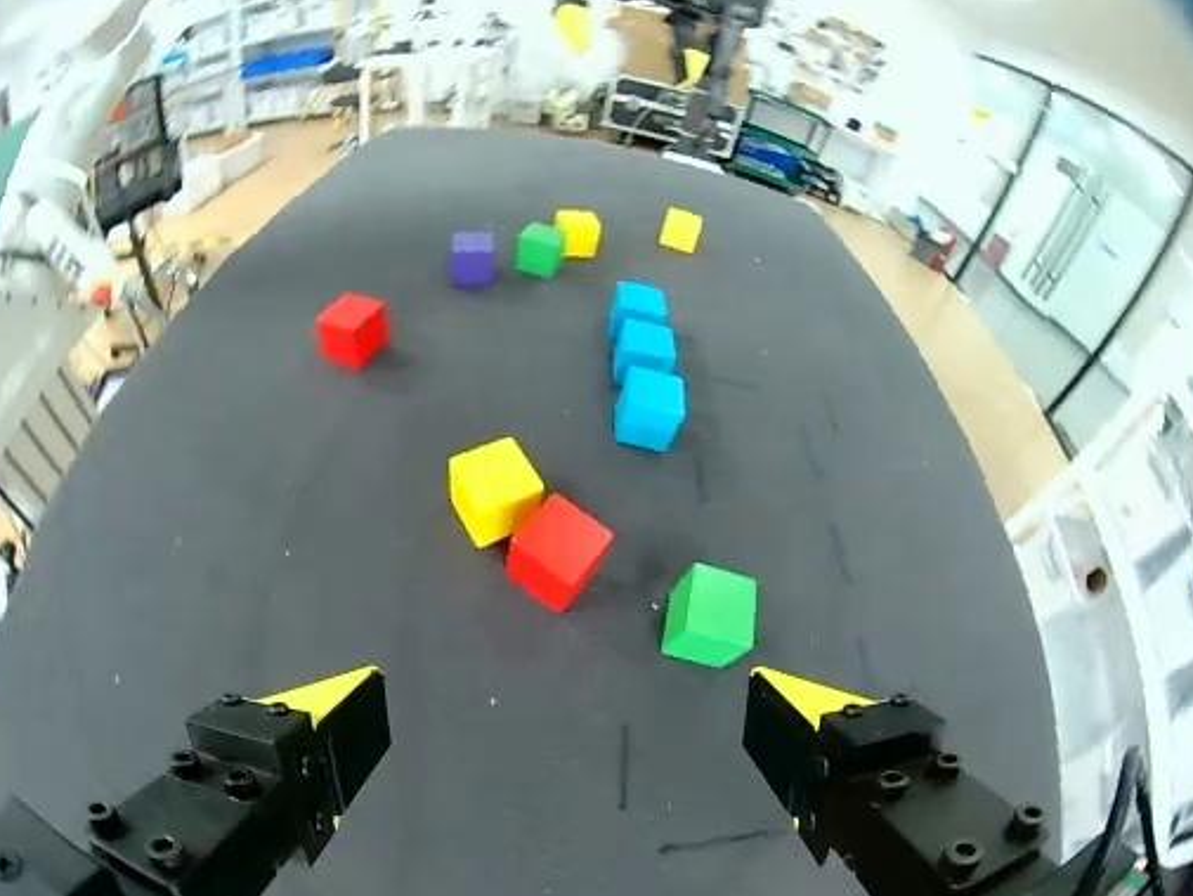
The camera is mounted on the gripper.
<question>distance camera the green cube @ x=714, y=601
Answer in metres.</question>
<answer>0.189</answer>
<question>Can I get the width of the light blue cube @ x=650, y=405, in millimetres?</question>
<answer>34</answer>
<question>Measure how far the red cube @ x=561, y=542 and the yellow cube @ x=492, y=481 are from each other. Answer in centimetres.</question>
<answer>3.8</answer>
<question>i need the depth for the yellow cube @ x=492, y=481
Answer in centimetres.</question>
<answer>20.0</answer>
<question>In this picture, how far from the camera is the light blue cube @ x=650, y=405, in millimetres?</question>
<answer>247</answer>
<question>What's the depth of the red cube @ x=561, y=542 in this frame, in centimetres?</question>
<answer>19.1</answer>
